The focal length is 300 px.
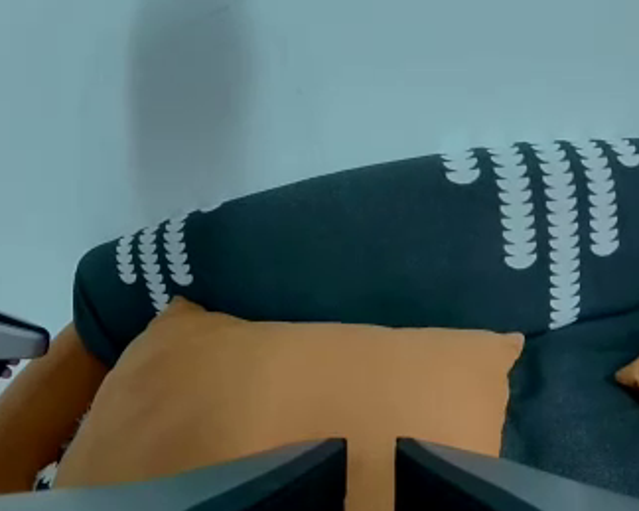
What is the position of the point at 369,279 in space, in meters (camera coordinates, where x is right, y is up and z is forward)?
(0.069, -0.032, 0.404)

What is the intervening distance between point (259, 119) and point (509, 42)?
1.227 ft

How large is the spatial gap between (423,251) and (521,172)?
171mm

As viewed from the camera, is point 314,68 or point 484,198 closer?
point 484,198

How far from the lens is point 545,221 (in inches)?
12.94

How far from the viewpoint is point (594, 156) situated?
0.304m

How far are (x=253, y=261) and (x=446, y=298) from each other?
0.286 metres

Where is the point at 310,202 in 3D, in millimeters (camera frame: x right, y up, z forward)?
(-13, 75, 423)

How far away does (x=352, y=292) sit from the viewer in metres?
0.414

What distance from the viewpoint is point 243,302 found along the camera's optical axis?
1.524ft

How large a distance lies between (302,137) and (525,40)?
0.349m

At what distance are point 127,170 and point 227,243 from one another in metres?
0.268

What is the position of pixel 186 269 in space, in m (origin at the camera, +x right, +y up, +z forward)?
(-0.220, -0.019, 0.487)

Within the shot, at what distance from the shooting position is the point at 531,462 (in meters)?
0.202

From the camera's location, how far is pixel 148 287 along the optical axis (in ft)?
1.693

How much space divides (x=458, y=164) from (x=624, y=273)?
297mm

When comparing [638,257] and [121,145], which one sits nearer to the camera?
[638,257]

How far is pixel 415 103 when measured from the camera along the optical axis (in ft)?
1.275

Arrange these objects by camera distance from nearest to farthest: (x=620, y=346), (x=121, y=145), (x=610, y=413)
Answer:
(x=610, y=413), (x=620, y=346), (x=121, y=145)

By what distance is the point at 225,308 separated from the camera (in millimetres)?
475

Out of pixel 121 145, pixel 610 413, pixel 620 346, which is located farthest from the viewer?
pixel 121 145

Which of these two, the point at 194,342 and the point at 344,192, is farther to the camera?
the point at 344,192

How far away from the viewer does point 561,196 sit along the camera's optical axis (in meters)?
0.319
